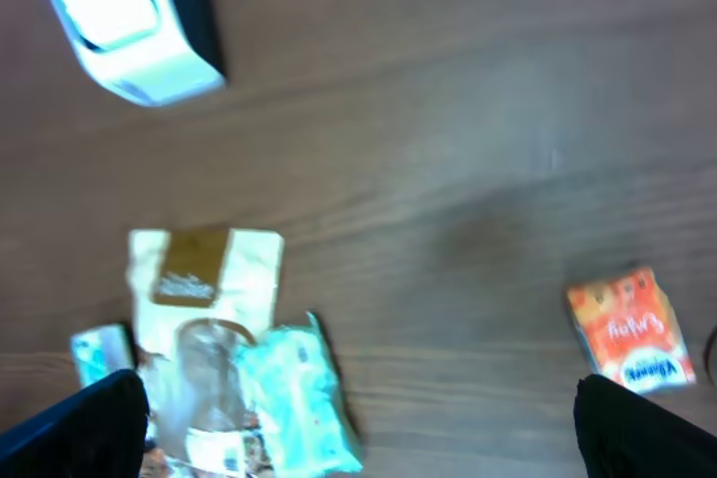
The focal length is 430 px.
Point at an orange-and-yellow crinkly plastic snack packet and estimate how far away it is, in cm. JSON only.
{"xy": [627, 324], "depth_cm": 26.6}
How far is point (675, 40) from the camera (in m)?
0.272
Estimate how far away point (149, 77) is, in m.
0.330
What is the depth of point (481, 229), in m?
0.314
